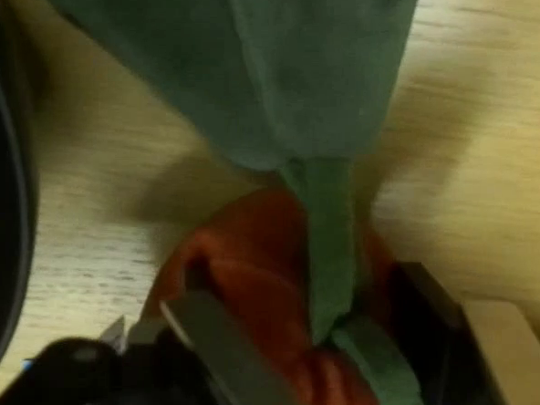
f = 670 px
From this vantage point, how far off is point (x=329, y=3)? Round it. 15 cm
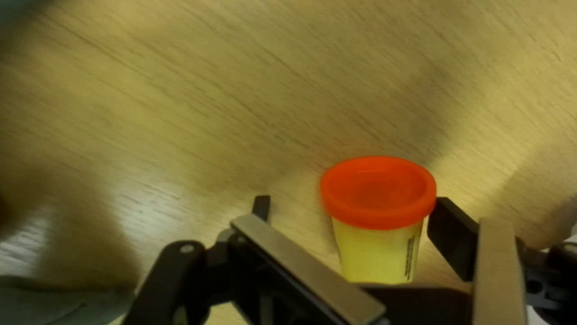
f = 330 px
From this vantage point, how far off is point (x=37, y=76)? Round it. 13 cm
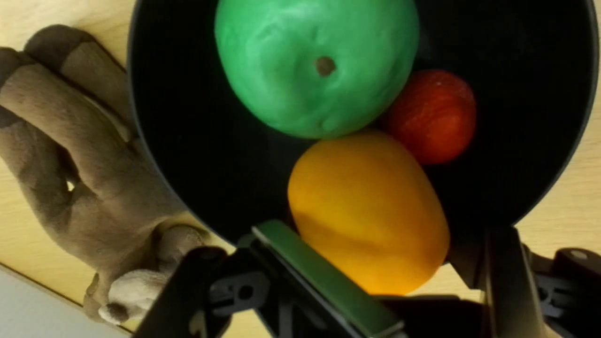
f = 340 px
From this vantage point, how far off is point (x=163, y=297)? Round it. 9 cm
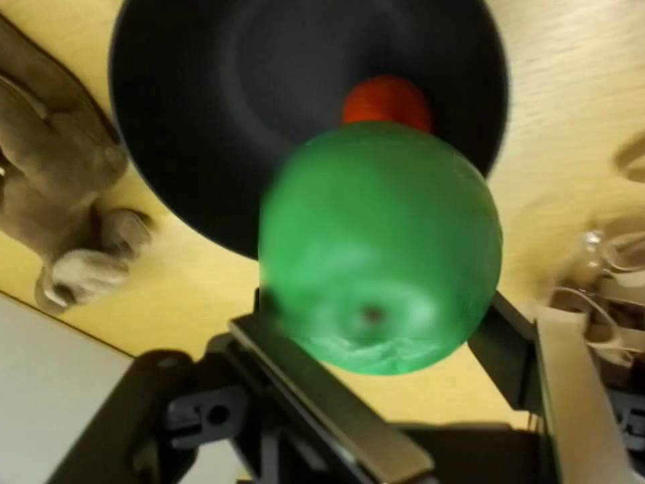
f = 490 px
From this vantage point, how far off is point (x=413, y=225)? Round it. 12 cm
